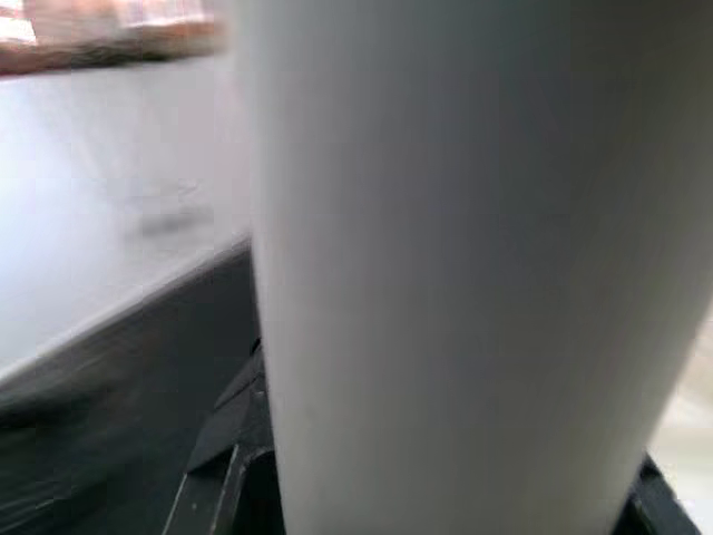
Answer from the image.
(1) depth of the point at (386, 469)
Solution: 64 mm
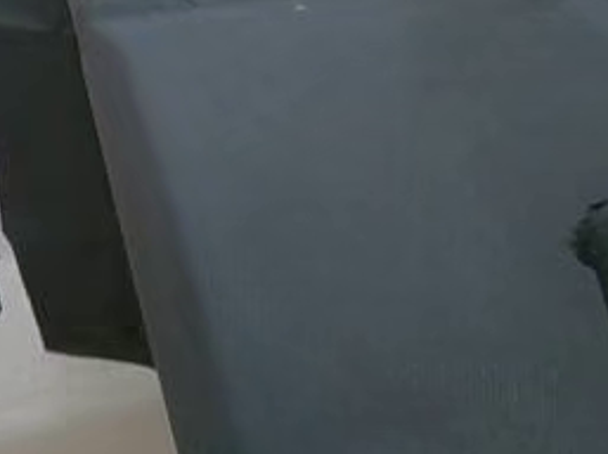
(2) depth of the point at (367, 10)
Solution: 273 mm
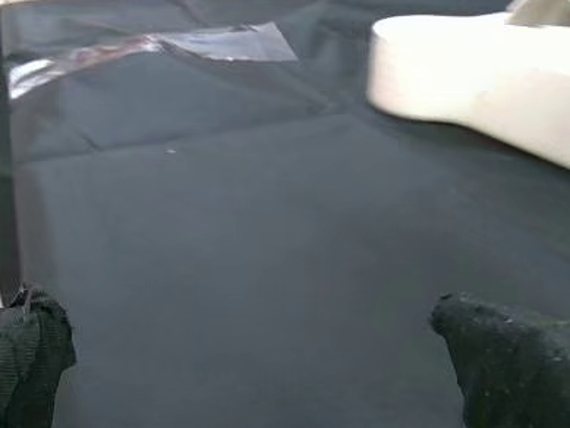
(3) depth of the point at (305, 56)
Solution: 372 mm
